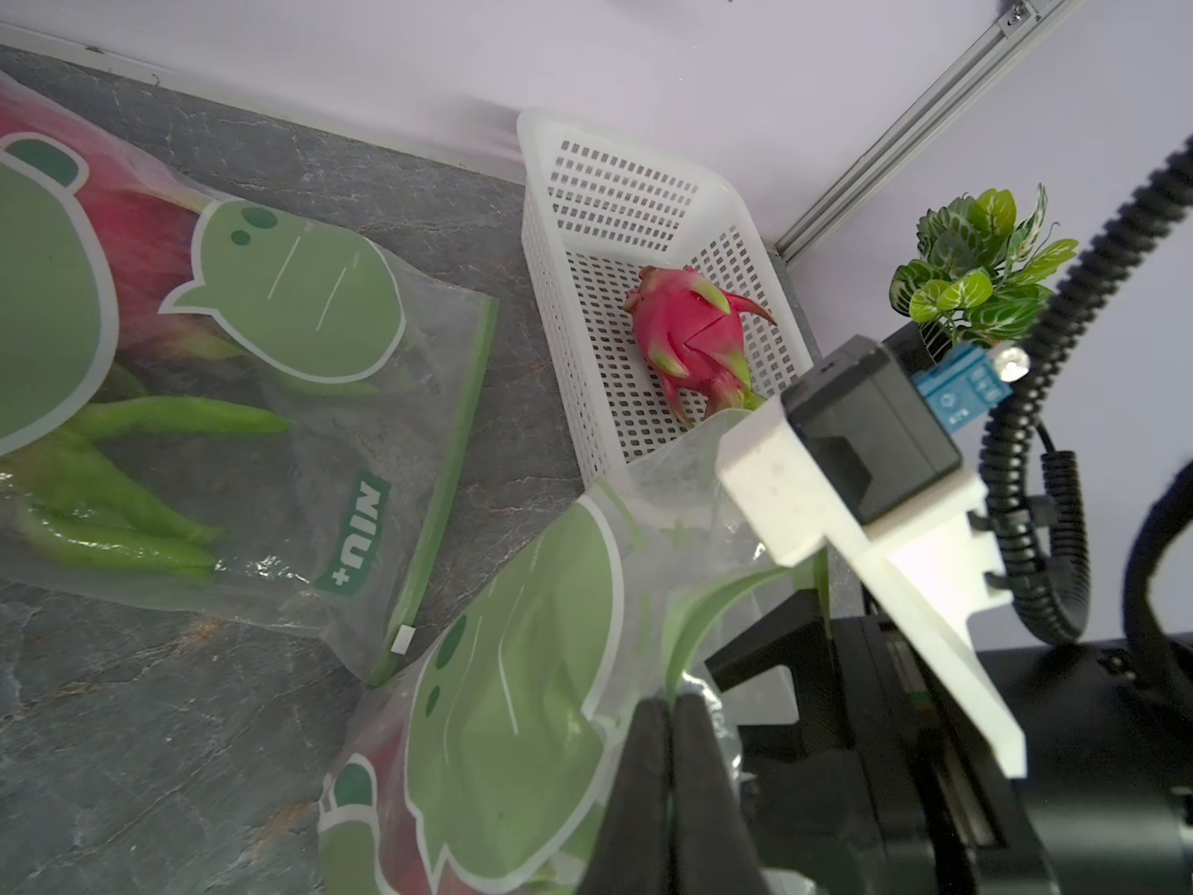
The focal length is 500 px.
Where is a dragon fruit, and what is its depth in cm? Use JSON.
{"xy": [682, 309], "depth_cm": 44.7}
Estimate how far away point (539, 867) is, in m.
0.113
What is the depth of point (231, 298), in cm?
25.2
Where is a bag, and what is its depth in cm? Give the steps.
Pixel: (210, 377)
Opposite edges: (108, 598), (215, 191)
Apparent span = sqrt((215 - 108)^2 + (598 - 191)^2) = 421 px
Actual span: about 18.9 cm
Depth = focal length * actual span / apparent span = 500 * 18.9 / 421 = 22.4 cm
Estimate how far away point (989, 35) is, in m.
0.597
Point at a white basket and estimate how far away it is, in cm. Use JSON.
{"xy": [622, 206], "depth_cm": 52.3}
